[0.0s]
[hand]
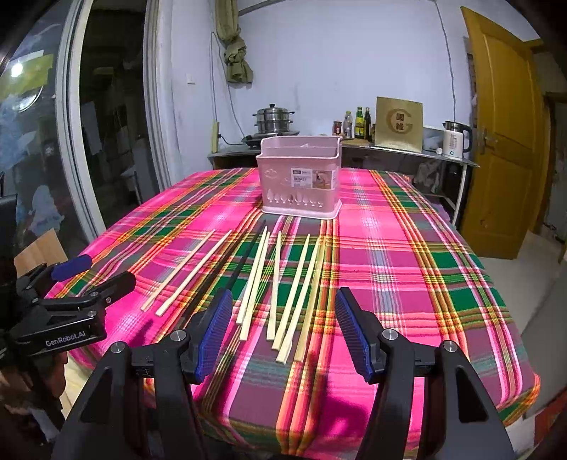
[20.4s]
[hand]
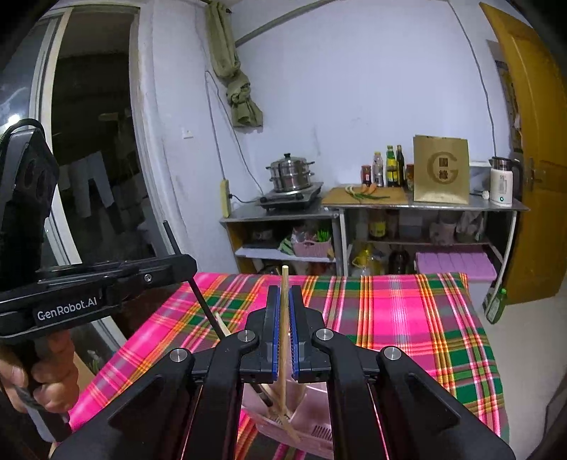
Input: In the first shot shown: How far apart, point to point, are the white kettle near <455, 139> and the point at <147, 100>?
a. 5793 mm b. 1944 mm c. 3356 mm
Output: b
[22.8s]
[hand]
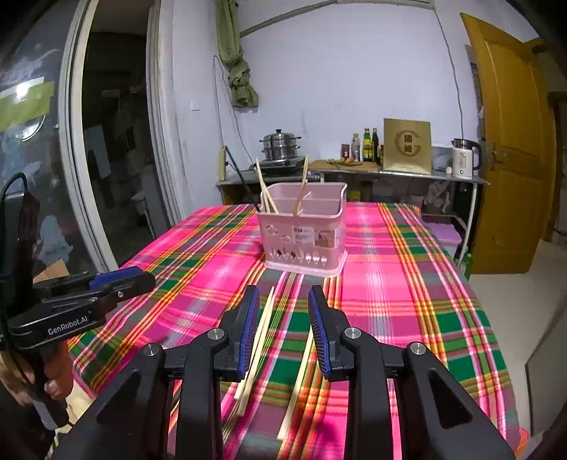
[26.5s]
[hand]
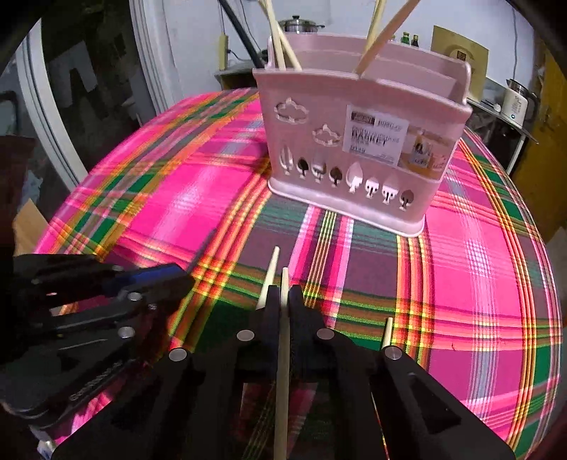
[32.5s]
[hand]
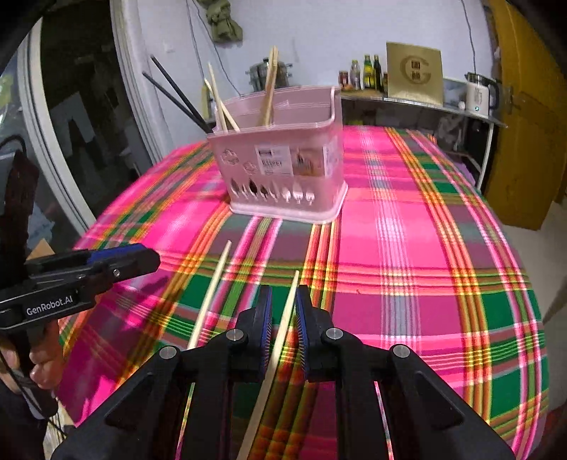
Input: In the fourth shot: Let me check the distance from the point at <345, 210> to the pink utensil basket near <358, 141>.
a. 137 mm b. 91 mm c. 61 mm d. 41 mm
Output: c
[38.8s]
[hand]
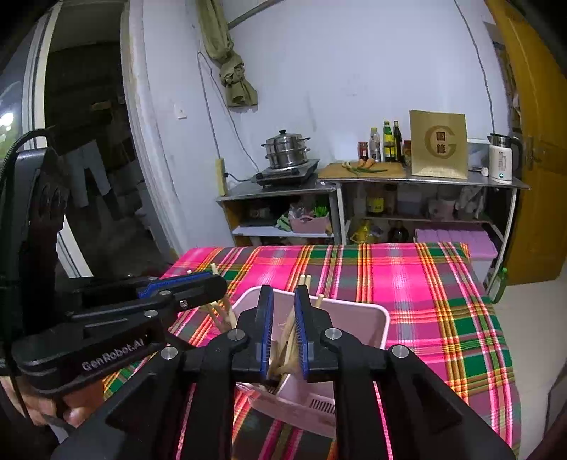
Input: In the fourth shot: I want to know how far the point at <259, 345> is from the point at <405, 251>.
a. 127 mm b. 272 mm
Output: a
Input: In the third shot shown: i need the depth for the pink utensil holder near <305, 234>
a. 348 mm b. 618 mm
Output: a
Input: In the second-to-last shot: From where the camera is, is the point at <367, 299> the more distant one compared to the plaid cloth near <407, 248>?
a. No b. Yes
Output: a
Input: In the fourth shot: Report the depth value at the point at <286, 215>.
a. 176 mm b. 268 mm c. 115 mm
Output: a
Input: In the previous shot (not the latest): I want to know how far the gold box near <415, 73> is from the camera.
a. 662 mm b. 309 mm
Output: a
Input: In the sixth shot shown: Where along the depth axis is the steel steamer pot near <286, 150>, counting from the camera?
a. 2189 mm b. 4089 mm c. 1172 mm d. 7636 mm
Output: c
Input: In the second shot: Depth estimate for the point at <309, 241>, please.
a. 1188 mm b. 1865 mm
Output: a
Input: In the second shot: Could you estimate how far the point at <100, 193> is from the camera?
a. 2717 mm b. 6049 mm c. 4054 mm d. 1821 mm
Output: d
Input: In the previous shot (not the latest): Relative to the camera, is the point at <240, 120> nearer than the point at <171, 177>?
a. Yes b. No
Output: a
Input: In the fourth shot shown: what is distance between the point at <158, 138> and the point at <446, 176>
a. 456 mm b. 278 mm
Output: a
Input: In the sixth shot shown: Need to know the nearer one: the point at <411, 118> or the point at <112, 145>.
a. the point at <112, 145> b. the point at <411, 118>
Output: b
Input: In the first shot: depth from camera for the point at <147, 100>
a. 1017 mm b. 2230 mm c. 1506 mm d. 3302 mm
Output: a
